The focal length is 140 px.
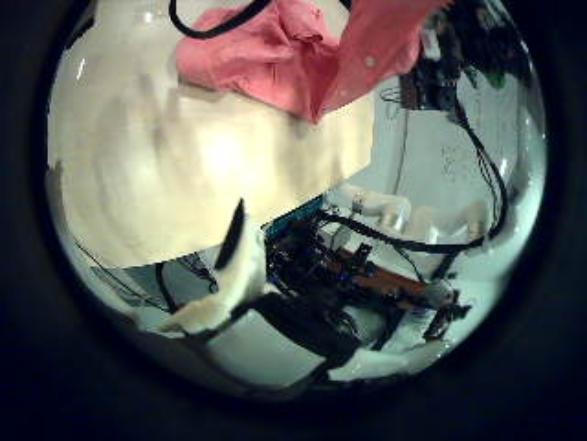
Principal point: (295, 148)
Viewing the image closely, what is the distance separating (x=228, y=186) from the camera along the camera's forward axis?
23.3cm

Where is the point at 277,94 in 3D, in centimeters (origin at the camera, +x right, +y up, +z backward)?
(-3.3, 10.0, -24.5)

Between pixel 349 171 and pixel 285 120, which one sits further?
pixel 349 171

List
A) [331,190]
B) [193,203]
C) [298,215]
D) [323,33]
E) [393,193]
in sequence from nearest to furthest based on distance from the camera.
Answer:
[193,203]
[323,33]
[298,215]
[331,190]
[393,193]

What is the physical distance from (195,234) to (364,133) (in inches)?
28.10

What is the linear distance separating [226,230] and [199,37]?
0.337 meters

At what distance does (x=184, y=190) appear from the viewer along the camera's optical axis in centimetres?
17.9

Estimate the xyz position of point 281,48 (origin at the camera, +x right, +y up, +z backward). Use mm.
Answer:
(-20, 143, -171)

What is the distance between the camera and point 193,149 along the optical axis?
184 mm

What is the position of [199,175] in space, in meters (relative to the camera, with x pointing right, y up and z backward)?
(-0.157, -0.043, -0.194)

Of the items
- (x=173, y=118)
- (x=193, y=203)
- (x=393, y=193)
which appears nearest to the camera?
(x=173, y=118)

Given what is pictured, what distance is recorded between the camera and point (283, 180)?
1.059 feet

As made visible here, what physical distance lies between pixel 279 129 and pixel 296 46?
6.90 inches

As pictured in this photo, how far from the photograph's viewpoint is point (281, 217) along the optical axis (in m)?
0.405

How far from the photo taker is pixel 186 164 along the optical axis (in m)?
0.179

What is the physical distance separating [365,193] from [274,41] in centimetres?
51.8

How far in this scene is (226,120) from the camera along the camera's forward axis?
0.214 meters

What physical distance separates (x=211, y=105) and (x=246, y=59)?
0.324 feet

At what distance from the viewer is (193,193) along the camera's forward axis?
19.0cm

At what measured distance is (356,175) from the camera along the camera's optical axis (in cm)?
128.9

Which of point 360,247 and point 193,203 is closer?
point 193,203

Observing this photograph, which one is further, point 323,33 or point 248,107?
point 323,33

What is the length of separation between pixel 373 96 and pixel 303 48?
0.597m
